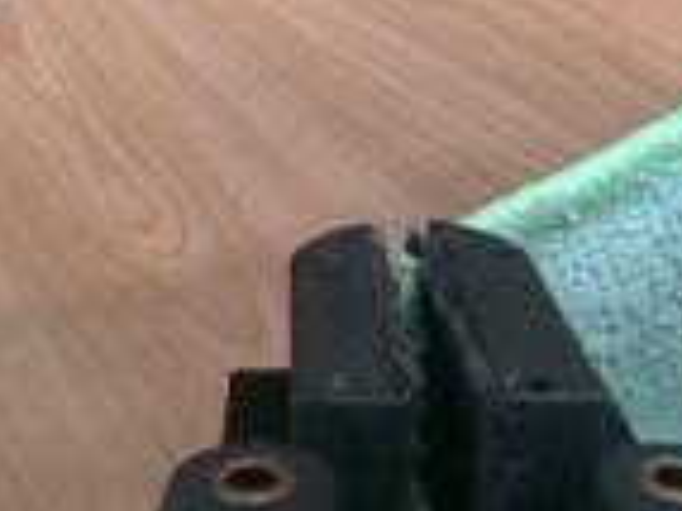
Pixel 422,222 is how far from the camera, in millimetres? 248
How far does pixel 40,64 sit from pixel 574,97, in millimetres? 162
Is pixel 250,346 less than 100 millimeters from the camera? (yes/no) no
How far apart are pixel 341,159 and pixel 155,288 in real space, point to point, in millimetres? 61
